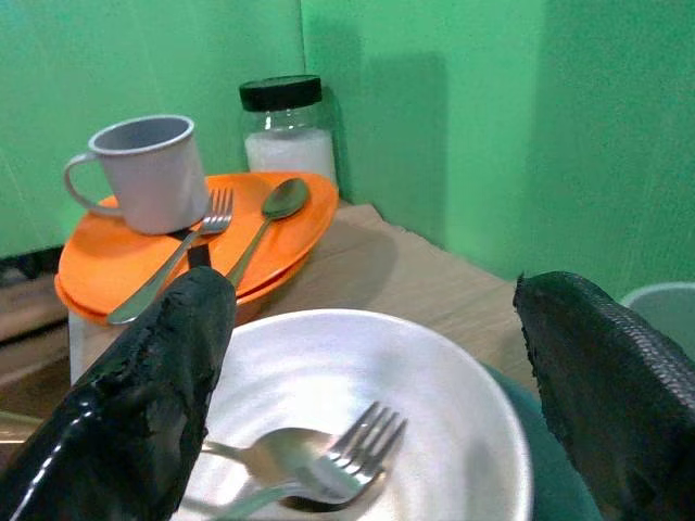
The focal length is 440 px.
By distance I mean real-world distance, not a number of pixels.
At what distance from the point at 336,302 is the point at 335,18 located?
0.313 metres

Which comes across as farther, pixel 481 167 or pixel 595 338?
pixel 481 167

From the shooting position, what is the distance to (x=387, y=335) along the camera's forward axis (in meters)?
0.224

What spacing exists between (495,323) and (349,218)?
22.4cm

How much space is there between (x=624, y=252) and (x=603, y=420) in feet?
0.801

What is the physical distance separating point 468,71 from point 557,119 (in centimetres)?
8.5

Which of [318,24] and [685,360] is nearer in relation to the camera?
[685,360]

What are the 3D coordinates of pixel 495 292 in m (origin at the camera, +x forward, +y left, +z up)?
(0.343, -0.116, -0.028)

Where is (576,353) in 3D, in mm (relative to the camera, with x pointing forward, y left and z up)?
(75, -39, -17)

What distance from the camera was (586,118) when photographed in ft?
0.880

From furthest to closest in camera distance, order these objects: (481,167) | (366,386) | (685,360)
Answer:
(481,167), (366,386), (685,360)

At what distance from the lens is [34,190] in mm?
507

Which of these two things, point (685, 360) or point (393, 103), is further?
point (393, 103)

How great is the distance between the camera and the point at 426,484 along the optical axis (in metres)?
0.188

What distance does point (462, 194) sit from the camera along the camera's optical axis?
1.239 ft

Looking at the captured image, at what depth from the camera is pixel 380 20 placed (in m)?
0.404

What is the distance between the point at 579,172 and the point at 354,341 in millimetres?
185

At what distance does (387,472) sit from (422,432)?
0.96 inches

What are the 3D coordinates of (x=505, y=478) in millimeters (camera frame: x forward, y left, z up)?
(152, -55, -77)

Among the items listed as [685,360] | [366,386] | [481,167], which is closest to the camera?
[685,360]

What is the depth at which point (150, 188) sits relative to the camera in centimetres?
34.6

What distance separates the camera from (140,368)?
0.211 feet

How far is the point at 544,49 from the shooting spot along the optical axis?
0.279 m
